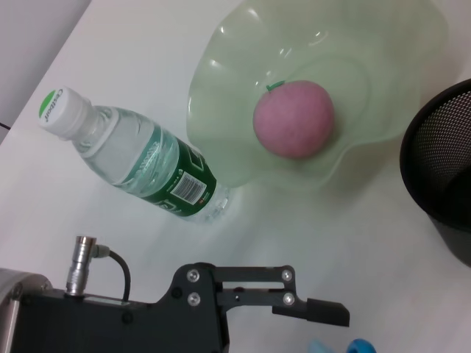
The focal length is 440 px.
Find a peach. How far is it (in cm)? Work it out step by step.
Location: (293, 119)
Edges: (253, 119), (334, 119)
Apparent size = 334 - 253 = 81 px
Actual size ~ 6.5 cm
Distance = focal length * actual size / apparent size = 440 * 6.5 / 81 = 35.3 cm
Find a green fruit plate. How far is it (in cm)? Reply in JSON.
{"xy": [382, 67], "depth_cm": 37.3}
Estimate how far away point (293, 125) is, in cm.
34.2
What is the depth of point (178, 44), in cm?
54.6
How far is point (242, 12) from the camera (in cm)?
41.9
